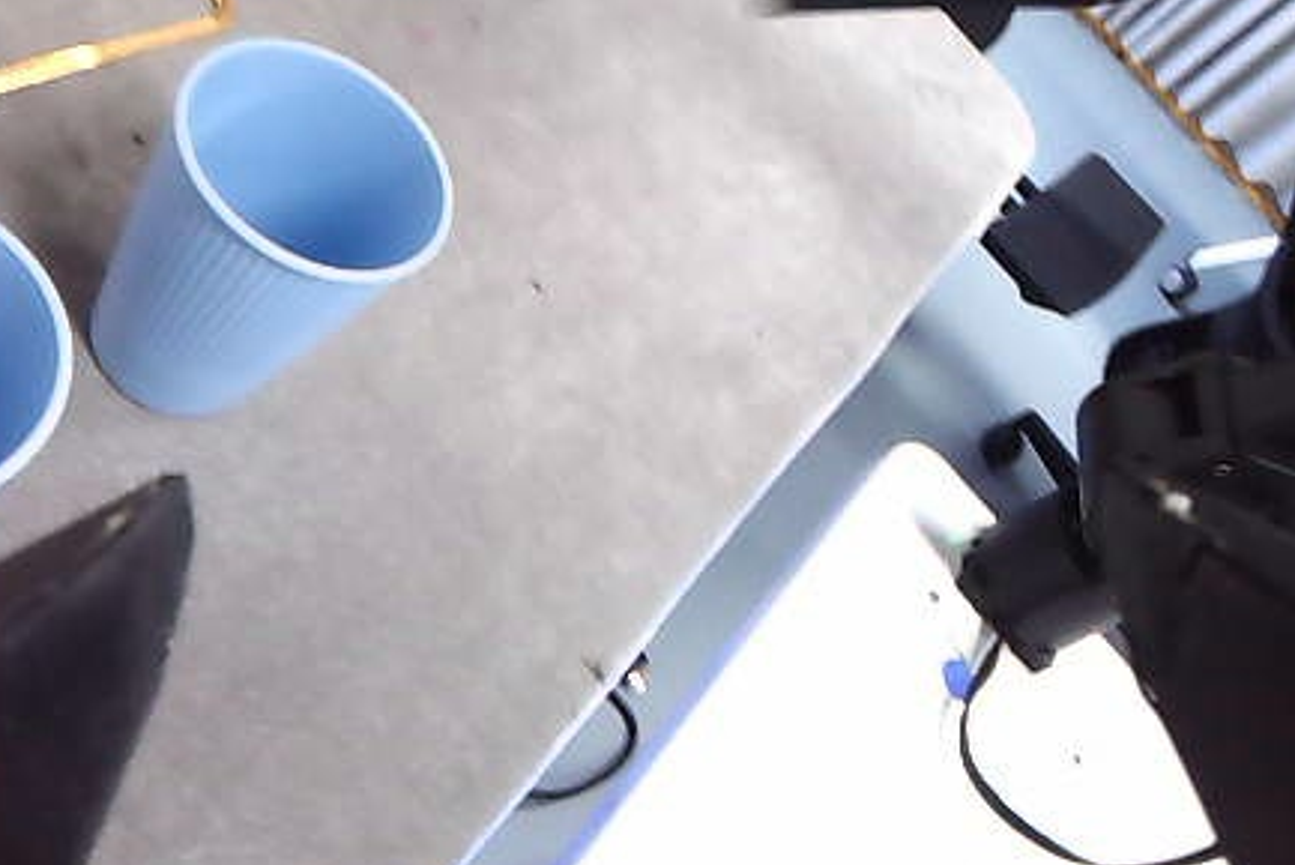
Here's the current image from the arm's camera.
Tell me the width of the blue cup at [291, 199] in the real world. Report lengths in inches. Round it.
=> 3 in
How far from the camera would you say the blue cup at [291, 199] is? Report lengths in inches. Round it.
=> 18 in
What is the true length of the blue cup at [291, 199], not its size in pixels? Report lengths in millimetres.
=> 118 mm
